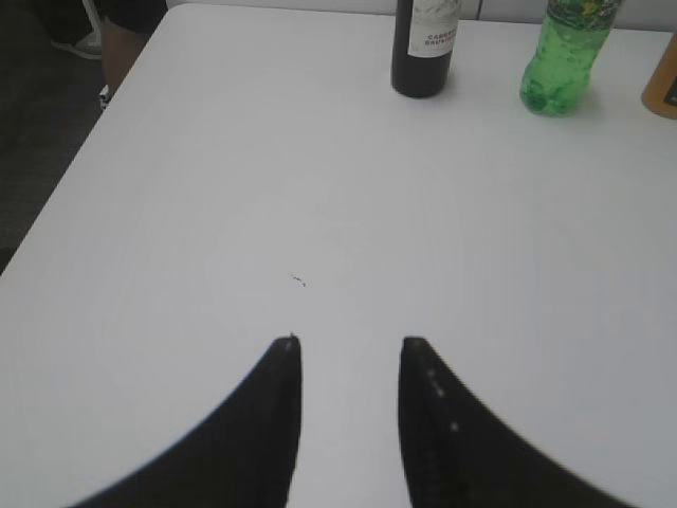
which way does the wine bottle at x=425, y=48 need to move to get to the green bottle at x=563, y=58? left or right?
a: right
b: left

a

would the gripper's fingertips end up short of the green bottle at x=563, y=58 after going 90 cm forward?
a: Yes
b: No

b

